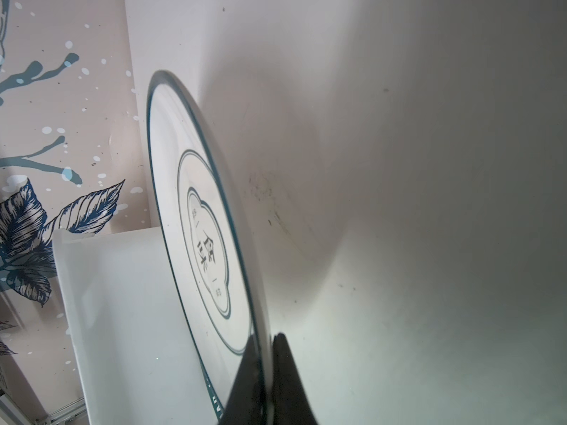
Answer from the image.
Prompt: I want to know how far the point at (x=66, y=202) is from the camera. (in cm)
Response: Estimated at 48.9cm.

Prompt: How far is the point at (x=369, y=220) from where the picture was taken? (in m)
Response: Roughly 0.103m from the viewpoint.

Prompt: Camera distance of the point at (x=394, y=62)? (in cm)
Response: Depth: 8.3cm.

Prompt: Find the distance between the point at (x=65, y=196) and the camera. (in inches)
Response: Maybe 19.0in.

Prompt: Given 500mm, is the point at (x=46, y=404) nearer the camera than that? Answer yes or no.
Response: no

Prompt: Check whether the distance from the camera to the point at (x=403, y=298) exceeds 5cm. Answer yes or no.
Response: yes

